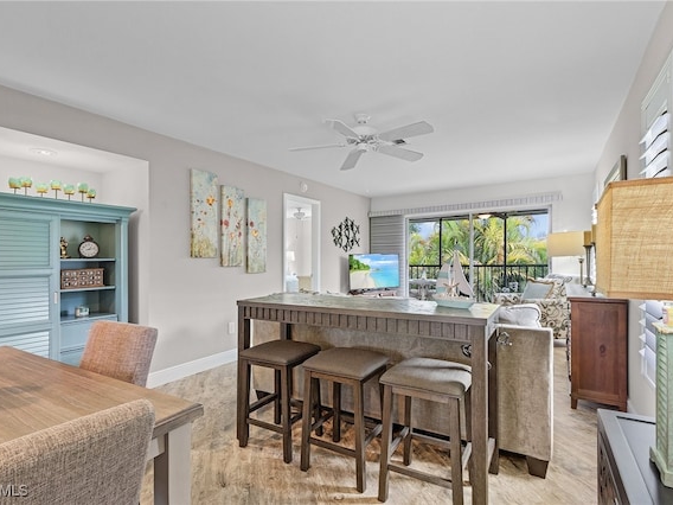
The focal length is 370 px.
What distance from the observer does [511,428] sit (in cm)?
213

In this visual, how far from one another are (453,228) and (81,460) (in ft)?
22.3

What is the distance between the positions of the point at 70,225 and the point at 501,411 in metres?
4.06

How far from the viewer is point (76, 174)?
12.3 ft

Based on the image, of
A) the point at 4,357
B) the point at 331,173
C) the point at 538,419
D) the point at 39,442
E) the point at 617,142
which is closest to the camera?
the point at 39,442

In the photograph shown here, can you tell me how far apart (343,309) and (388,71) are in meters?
1.56

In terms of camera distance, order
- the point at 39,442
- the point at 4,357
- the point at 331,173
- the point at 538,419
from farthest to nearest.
the point at 331,173 → the point at 538,419 → the point at 4,357 → the point at 39,442

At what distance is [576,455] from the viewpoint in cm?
231

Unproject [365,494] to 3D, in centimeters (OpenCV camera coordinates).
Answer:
(15, 125, 191)

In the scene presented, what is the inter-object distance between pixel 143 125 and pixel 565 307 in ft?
17.5

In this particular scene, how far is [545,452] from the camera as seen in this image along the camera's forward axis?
2.04 meters

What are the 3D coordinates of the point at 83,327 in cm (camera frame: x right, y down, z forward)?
(-237, 70, 338)

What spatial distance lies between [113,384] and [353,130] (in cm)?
245

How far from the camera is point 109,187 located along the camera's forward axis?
3.85 metres

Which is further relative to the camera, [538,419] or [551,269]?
[551,269]

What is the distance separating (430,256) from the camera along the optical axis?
283 inches

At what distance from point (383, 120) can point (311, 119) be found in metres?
0.63

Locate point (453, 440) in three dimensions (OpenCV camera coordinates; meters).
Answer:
(0.54, 0.87, 1.72)

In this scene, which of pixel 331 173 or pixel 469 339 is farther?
pixel 331 173

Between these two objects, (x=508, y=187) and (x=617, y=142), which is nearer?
(x=617, y=142)

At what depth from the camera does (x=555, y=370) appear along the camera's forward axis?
400cm

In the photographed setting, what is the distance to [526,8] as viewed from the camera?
1.83 metres

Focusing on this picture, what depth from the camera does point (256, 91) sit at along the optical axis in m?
2.67
